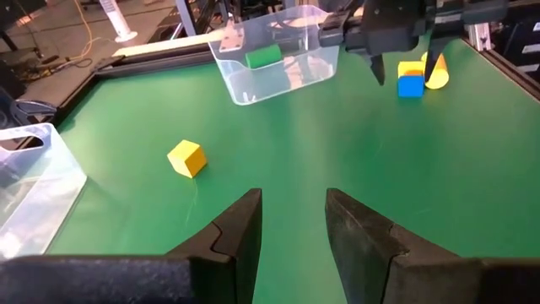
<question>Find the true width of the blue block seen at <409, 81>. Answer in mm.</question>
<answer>Approximately 33 mm.</answer>
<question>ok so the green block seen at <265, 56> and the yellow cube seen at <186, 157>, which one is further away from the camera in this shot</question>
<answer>The green block.</answer>
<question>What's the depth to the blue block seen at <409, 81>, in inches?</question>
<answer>Approximately 14 in.</answer>
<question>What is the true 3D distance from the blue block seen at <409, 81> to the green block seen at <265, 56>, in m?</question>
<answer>Approximately 0.23 m.</answer>
